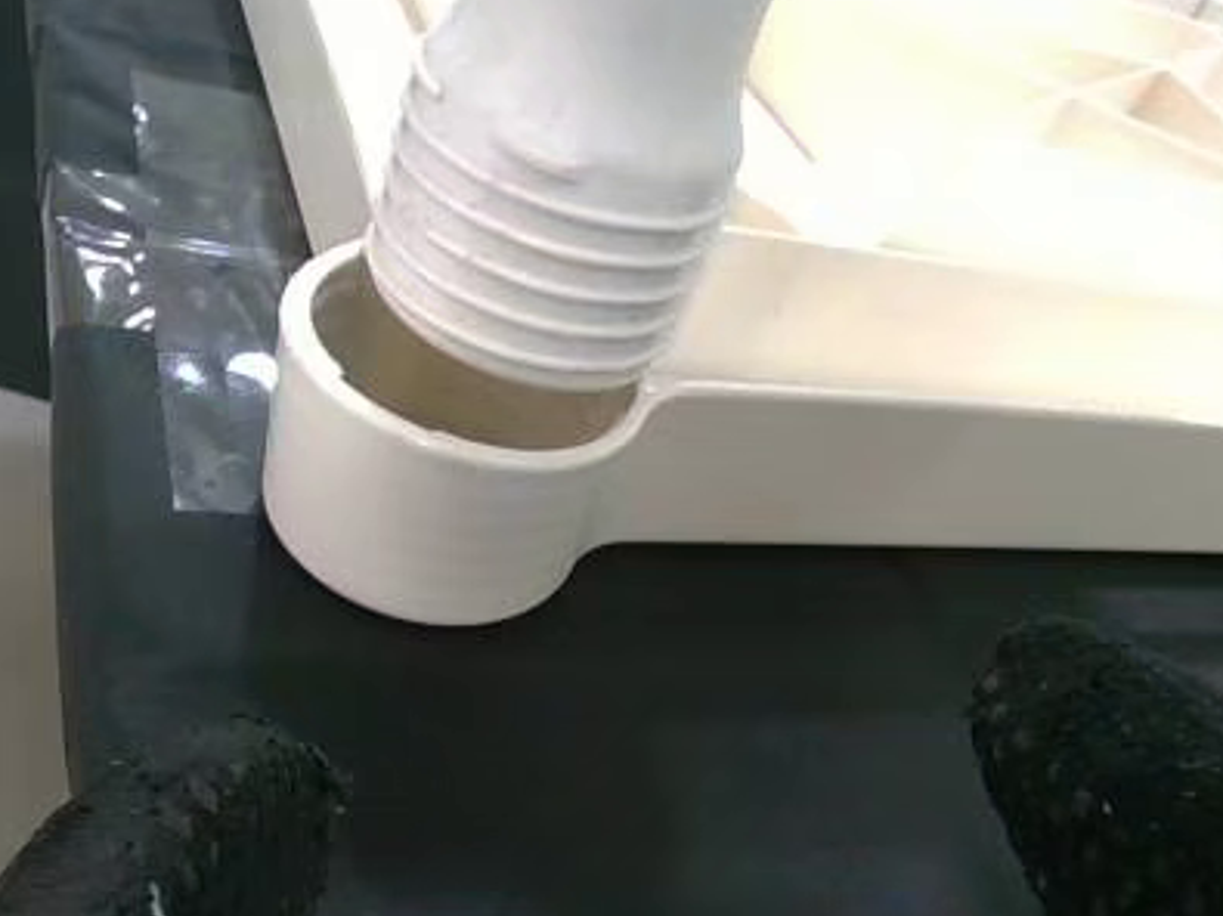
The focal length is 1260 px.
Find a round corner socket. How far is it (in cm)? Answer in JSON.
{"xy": [435, 527], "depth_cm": 18.4}
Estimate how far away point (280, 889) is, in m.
0.090
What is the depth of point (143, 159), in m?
0.263
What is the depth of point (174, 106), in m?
0.280
